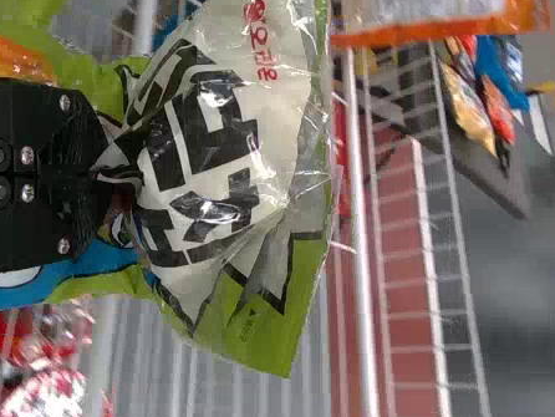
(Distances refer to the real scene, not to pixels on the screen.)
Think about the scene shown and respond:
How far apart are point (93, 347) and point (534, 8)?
0.42 m

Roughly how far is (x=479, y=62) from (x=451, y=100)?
1.258 feet

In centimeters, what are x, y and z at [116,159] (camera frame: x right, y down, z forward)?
(-5.4, -1.6, 16.4)

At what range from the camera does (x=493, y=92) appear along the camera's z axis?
1.45 m

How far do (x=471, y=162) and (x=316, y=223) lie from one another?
122.0 cm

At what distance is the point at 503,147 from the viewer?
148.2 cm

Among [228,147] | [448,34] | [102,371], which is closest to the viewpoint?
[228,147]

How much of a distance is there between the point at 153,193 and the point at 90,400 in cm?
14.7

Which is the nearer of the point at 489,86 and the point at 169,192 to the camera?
the point at 169,192

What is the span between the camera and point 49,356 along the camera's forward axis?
0.59m

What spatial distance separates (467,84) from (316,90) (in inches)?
48.62

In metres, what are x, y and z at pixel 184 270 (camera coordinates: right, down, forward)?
(-0.030, 0.020, 0.160)

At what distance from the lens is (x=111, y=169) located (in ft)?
0.54

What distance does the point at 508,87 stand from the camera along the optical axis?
155.2 centimetres

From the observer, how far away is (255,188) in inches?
6.10

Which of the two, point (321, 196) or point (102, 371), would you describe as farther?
point (102, 371)

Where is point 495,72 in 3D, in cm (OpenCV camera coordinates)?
(67.8, -42.2, 149.0)

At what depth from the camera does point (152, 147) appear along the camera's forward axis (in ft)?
0.51

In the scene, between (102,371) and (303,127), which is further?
(102,371)

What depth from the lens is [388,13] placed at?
1.415ft

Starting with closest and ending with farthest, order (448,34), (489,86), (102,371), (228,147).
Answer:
1. (228,147)
2. (102,371)
3. (448,34)
4. (489,86)

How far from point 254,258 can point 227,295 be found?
0.02 m

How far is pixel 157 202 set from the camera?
156mm
